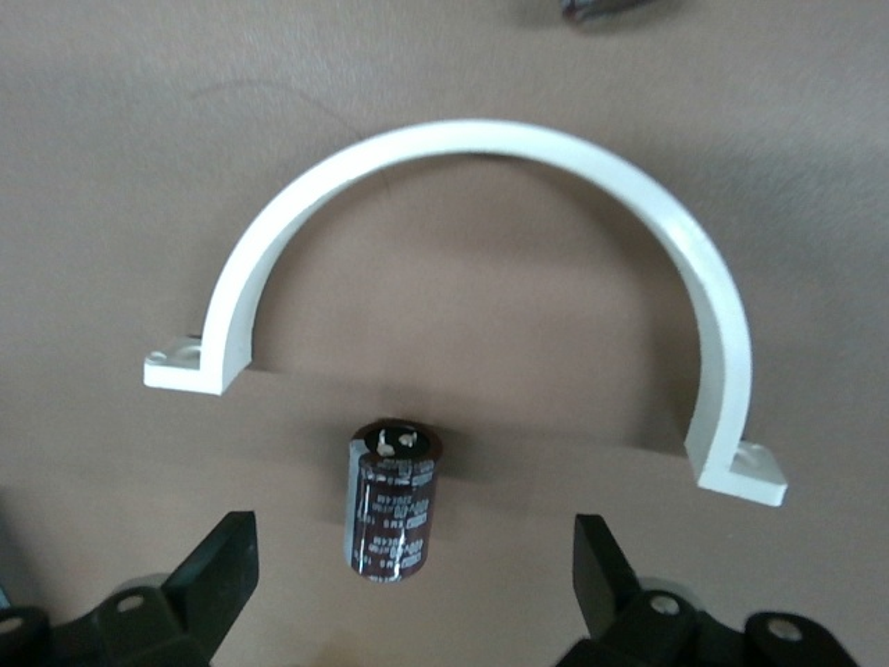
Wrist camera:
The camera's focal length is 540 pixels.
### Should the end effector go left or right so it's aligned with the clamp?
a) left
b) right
b)

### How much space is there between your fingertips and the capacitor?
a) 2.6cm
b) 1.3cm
b)

